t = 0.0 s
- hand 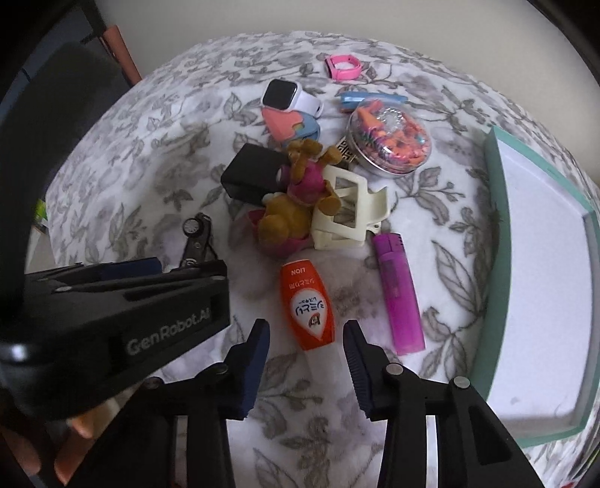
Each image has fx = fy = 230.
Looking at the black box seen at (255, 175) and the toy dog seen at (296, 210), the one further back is the black box.
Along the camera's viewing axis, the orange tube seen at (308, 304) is 13 centimeters out.
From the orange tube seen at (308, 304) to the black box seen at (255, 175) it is 10 centimeters.
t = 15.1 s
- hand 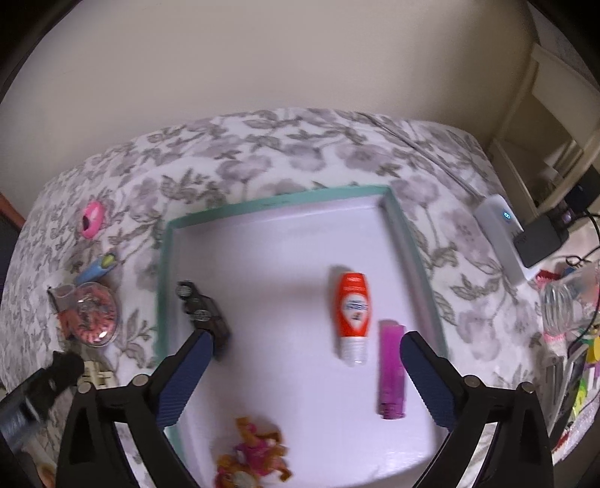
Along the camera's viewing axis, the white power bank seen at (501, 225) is 20 centimeters out.
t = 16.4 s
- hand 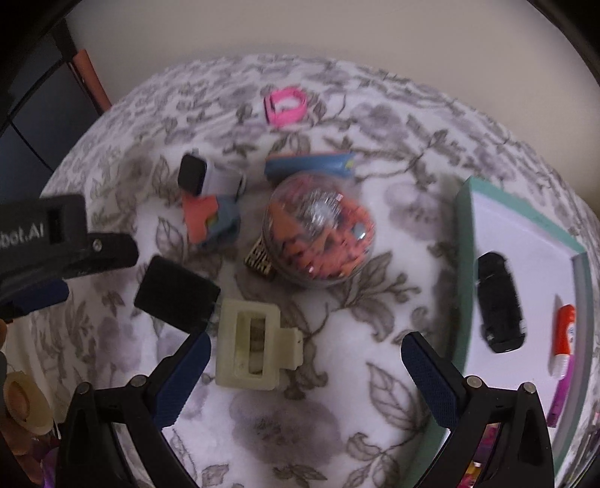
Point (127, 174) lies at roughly 22 centimeters from the camera.
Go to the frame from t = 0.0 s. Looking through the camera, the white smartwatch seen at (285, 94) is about 17 centimeters away.
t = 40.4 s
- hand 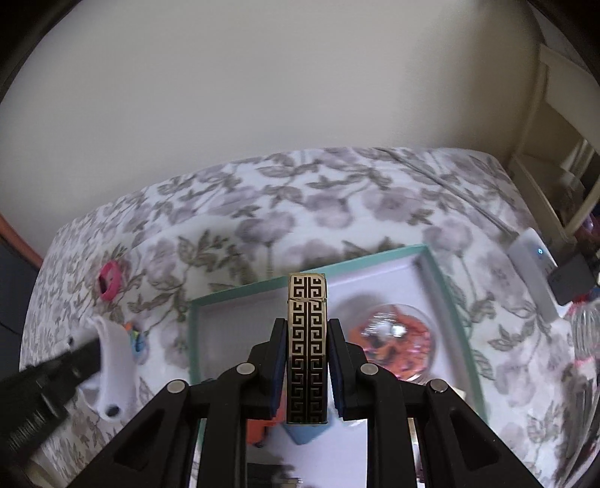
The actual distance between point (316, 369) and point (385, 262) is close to 14 centimeters.
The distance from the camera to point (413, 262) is 21 centimeters.
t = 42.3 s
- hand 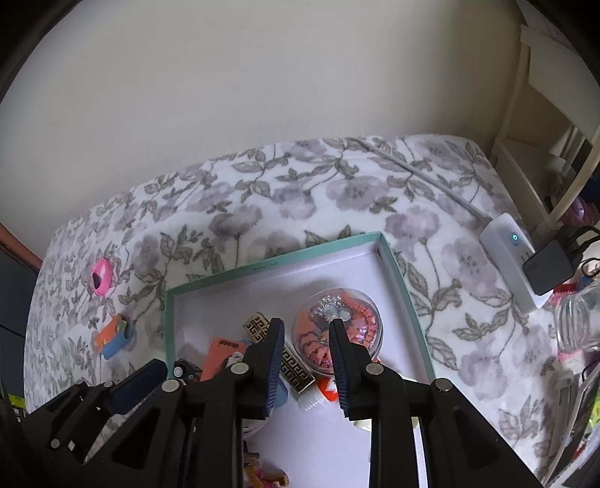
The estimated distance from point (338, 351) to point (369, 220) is 19 centimeters.
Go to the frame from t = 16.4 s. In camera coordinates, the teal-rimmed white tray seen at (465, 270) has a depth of 13 centimeters.
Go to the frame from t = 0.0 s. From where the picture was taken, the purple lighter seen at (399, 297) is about 14 centimeters away.
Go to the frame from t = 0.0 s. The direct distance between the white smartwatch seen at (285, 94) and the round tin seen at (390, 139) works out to 11 centimeters.
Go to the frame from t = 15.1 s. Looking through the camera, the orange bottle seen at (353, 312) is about 17 centimeters away.
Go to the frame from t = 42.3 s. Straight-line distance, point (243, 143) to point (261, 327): 31 centimeters.
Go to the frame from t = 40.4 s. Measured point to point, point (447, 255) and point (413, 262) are 5 centimeters apart.
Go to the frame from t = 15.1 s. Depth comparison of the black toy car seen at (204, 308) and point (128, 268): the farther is point (128, 268).
